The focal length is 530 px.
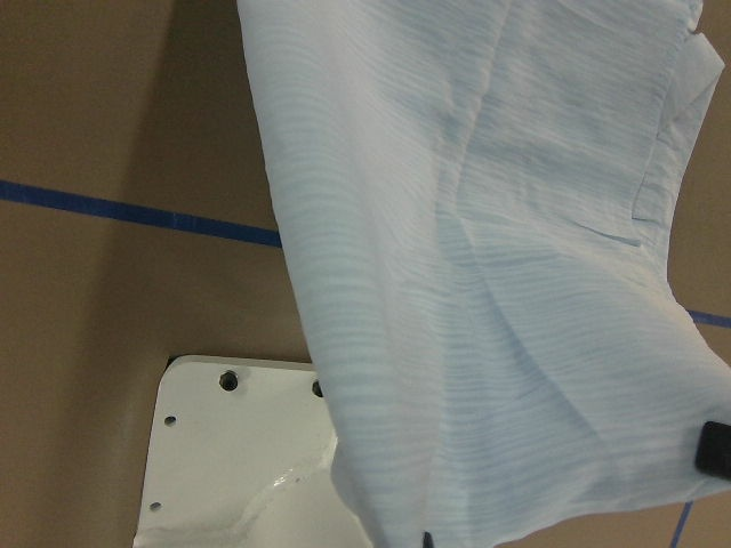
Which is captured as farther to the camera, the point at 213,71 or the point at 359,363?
the point at 213,71

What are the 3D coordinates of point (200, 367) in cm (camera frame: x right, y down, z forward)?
(-10.2, 5.5, 32.6)

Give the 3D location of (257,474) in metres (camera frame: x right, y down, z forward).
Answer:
(-0.072, 0.131, 0.352)

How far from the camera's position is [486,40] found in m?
0.33

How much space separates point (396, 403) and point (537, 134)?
23.9 cm

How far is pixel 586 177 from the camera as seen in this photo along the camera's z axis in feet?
1.26

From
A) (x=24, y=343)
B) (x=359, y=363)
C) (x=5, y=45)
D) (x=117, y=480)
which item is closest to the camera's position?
(x=359, y=363)

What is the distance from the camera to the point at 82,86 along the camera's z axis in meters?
0.28

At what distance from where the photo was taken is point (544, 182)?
1.207 feet

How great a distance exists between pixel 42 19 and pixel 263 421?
0.26 m

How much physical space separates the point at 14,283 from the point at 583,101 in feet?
1.23

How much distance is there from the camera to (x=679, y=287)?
452 millimetres

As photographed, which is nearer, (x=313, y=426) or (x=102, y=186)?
(x=102, y=186)

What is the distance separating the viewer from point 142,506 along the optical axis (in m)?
0.34

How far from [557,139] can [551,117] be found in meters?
0.02

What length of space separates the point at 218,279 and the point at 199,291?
0.045ft

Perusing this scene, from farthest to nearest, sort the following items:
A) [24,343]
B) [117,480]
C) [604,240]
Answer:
[604,240] → [117,480] → [24,343]

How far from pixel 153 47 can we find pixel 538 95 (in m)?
0.24

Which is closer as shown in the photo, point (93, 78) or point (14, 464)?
point (93, 78)

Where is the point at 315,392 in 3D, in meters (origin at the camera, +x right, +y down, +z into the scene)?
(-0.034, 0.077, 0.357)

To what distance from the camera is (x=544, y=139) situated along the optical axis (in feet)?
1.17

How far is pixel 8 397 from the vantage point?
30.3 cm

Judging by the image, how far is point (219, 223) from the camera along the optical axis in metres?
0.32
